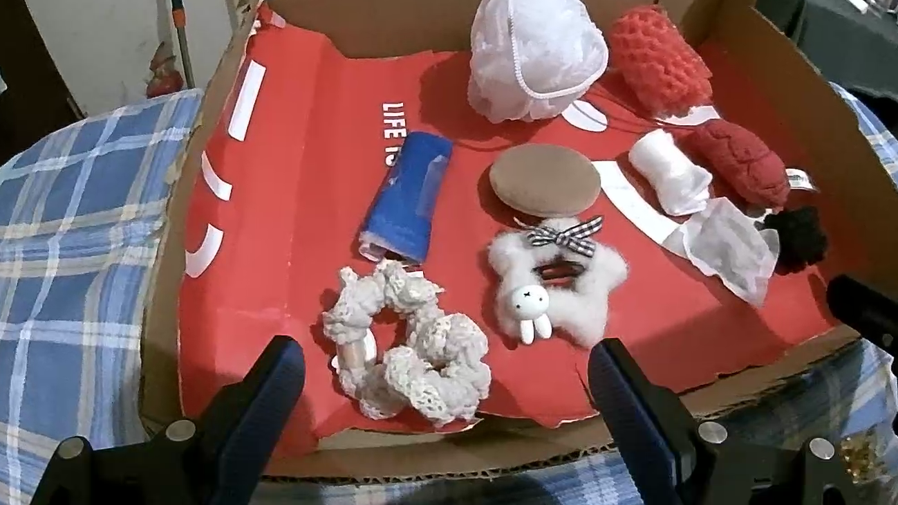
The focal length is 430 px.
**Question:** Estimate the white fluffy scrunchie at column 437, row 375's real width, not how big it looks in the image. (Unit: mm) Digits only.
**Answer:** 52

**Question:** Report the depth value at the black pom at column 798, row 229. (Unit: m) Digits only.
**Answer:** 0.173

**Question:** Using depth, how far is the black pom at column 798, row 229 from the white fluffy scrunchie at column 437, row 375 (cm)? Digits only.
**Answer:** 20.6

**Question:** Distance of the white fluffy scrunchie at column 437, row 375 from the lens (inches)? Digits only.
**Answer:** 4.9

